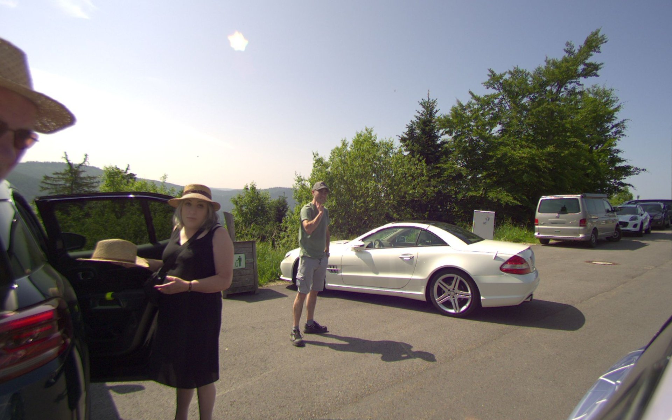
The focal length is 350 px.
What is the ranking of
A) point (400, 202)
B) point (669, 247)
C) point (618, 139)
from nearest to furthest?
point (669, 247) < point (400, 202) < point (618, 139)

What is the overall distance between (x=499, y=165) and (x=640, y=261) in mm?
9234

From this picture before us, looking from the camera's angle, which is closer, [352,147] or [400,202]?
[352,147]

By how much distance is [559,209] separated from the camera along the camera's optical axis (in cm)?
1330

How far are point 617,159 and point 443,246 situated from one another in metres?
25.7

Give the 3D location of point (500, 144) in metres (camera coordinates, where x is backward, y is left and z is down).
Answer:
(-17.37, -8.44, -2.94)

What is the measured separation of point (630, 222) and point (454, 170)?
335 inches

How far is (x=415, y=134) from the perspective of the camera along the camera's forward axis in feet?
68.5

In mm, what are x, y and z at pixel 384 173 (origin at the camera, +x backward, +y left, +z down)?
(-16771, -2531, -1502)

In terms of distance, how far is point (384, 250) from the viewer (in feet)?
18.1

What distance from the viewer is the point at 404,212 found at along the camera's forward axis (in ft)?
64.2

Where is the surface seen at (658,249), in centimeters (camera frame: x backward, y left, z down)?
(-1184, -1116, 143)

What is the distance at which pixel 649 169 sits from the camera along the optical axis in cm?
2416

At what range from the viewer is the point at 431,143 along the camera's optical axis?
67.9ft

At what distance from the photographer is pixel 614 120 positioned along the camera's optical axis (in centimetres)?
2420

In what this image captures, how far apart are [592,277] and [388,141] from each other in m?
13.7

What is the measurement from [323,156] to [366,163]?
251 centimetres

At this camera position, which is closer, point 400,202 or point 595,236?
point 595,236

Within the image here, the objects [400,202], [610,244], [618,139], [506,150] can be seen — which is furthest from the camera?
[618,139]

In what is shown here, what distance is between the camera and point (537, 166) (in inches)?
768

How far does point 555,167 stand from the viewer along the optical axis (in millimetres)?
20193

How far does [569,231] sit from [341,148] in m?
11.8

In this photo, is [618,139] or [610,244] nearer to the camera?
[610,244]
